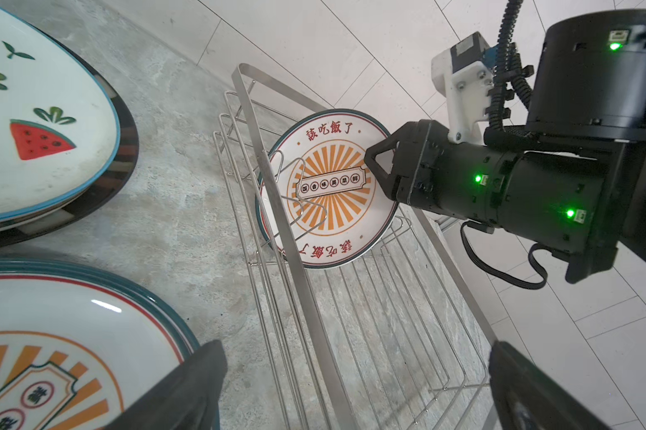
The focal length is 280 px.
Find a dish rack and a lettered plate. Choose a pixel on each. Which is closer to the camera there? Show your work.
Dish rack: pixel (376, 328), depth: about 39.5 cm
Lettered plate: pixel (337, 206), depth: about 30.8 cm
Compare the depths: 30.8 < 39.5
Closer: lettered plate
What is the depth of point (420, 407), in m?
0.37
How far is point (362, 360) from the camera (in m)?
0.35
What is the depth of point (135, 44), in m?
0.37
